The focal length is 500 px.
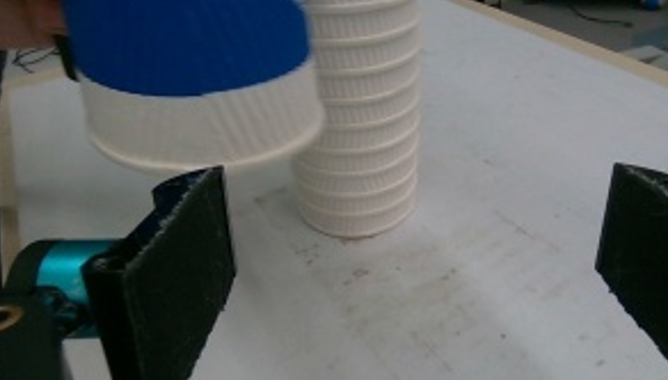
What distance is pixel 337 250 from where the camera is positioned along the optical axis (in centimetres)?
29.1

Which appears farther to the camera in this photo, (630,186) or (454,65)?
(454,65)

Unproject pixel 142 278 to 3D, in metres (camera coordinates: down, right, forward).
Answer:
(0.013, -0.028, 0.076)

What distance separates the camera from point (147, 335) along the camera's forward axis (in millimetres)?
76

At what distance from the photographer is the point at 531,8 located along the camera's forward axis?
8.798ft

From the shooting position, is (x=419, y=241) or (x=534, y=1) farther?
(x=534, y=1)

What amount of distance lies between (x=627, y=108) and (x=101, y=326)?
434 mm

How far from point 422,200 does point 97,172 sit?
23.9 cm

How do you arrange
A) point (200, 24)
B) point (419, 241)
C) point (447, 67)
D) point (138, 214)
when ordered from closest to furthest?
point (200, 24), point (419, 241), point (138, 214), point (447, 67)

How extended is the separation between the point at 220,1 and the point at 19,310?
9.3cm

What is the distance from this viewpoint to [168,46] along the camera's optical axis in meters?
0.137

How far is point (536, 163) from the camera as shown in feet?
1.132

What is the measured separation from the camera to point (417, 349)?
230mm

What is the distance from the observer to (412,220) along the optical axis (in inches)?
12.07

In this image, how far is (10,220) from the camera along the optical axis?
0.343 metres

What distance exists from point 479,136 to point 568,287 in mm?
159

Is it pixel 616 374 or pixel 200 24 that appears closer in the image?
pixel 200 24

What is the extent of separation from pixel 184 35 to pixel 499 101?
342mm

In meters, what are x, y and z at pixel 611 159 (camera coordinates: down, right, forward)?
(-0.022, 0.199, 0.341)

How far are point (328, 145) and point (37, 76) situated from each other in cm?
41.8

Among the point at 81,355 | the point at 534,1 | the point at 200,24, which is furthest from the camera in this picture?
the point at 534,1

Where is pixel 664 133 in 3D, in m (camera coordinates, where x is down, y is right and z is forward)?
(-0.043, 0.253, 0.362)

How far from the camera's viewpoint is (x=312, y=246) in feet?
0.970
